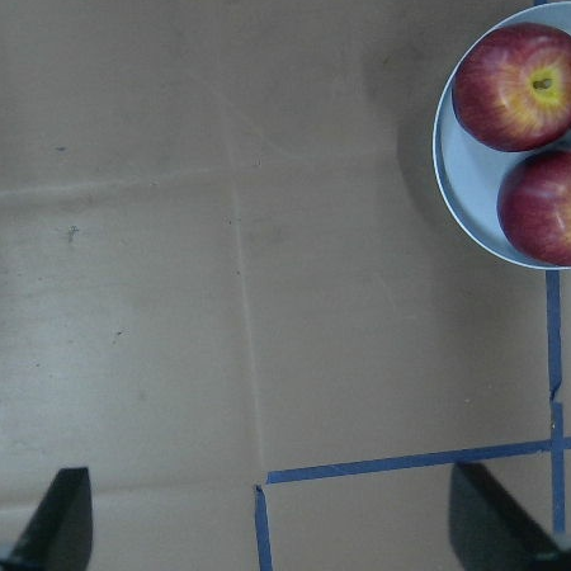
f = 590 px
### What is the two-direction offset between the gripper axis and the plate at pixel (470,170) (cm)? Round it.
right 16 and up 10

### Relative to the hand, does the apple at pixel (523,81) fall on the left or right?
right

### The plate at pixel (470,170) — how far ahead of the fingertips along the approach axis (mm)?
273

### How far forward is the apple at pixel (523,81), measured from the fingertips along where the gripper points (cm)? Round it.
21

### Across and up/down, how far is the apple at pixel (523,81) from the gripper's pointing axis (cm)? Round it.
right 17 and up 15

